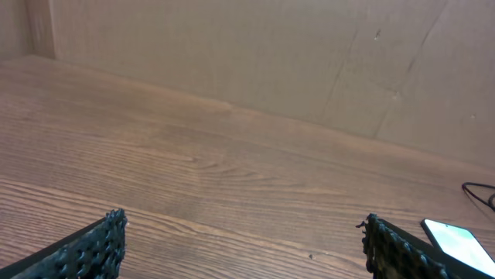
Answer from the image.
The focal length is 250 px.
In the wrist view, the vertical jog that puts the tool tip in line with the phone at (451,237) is 0.210 metres down.
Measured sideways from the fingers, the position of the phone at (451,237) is 0.292 metres to the right.
